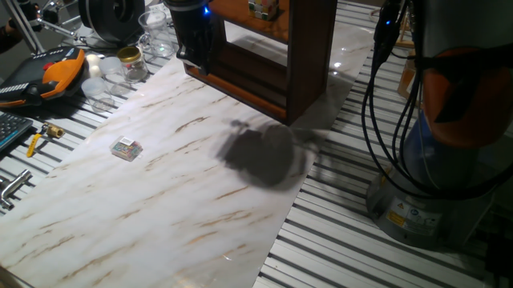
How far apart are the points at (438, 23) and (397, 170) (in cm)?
31.4
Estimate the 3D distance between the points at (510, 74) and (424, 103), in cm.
10.5
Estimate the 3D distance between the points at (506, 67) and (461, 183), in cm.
26.2
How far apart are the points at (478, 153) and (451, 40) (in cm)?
16.2
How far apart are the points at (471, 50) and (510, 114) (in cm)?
10.4
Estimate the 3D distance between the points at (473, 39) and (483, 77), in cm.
4.9
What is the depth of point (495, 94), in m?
0.466
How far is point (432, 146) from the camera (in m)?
0.547
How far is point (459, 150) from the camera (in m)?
0.516
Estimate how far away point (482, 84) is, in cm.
46.5
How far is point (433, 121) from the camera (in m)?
0.519
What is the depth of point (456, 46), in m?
0.465
